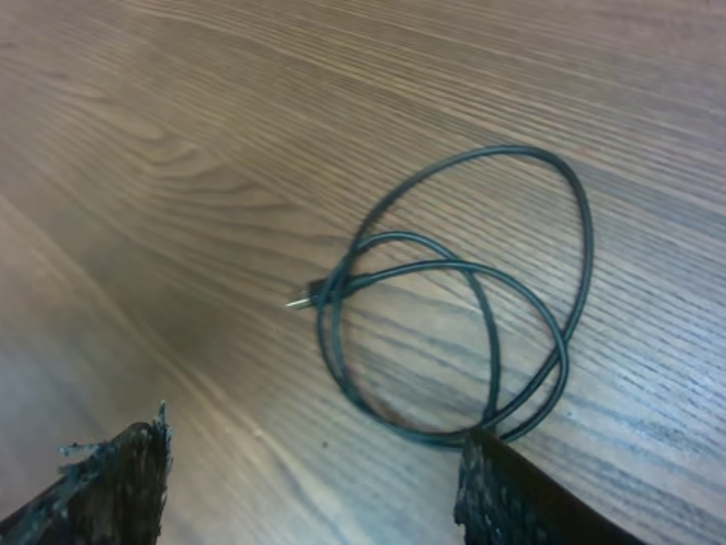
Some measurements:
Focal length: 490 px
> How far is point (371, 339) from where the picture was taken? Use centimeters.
27.0 cm or so.
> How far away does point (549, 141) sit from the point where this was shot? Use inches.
Approximately 10.5 in.
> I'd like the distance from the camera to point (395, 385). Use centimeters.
Its depth is about 26.0 cm.
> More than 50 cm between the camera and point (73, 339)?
no
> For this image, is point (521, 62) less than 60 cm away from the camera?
yes
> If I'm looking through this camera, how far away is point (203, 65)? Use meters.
It's about 0.365 m away.
